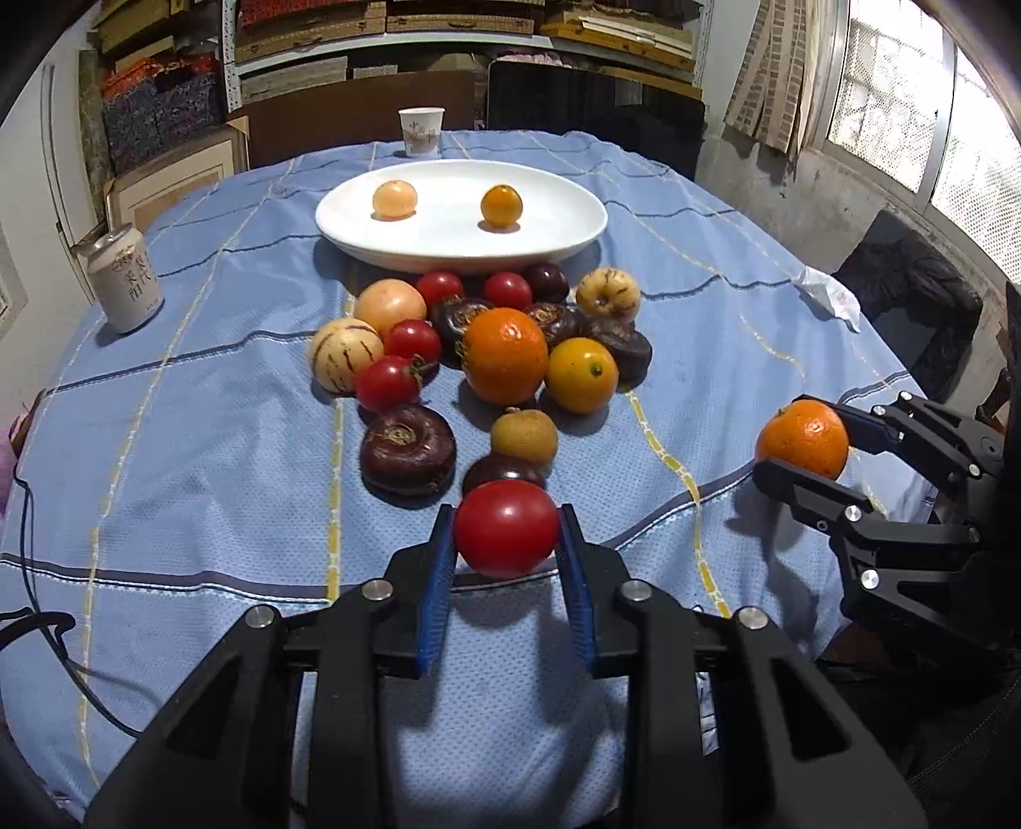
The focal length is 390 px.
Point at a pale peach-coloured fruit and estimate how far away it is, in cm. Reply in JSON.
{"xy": [394, 198], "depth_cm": 30.5}
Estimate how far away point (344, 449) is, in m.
0.174
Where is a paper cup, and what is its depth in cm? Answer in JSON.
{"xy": [422, 131], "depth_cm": 48.1}
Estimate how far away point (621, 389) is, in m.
0.212
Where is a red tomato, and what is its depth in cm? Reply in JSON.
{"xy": [505, 528], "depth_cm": 10.6}
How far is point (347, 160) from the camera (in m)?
0.514
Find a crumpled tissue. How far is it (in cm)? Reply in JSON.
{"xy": [826, 297], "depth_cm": 28.2}
